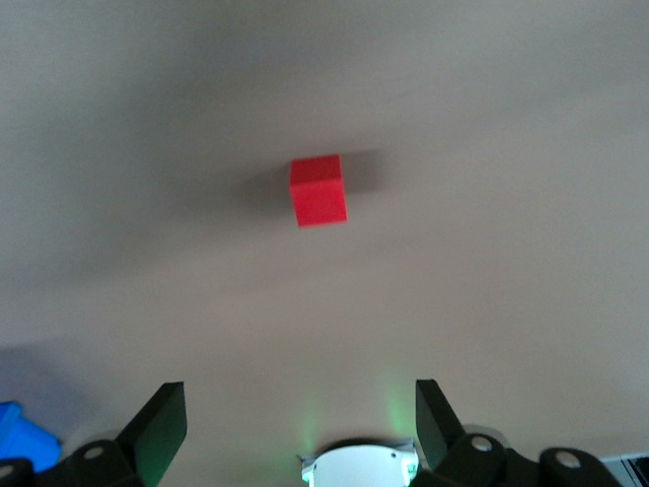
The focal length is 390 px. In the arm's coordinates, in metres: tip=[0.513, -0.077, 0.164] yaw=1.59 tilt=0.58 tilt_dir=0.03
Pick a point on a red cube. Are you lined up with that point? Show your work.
Red cube: pixel (316, 178)
Where the gripper would land: (307, 203)
Error right in the picture ≈ 0.007 m
Error up in the picture ≈ 0.016 m
Picture right, in the arm's axes = (cos(yaw), sin(yaw)) = (cos(1.59), sin(1.59)) = (-0.019, 1.000)
Picture up, in the arm's axes = (-sin(yaw), cos(yaw)) = (-1.000, -0.019)
Move = error right × picture right + error up × picture up = 0.007 × (-0.019, 1.000) + 0.016 × (-1.000, -0.019) = (-0.016, 0.007) m
Goal = tip + move = (0.513, -0.077) + (-0.016, 0.007) = (0.497, -0.070) m
Distance to move = √((-0.016)² + 0.007²) = 0.017 m
Lined up (within 0.02 m)? 0.017 < 0.02, so yes
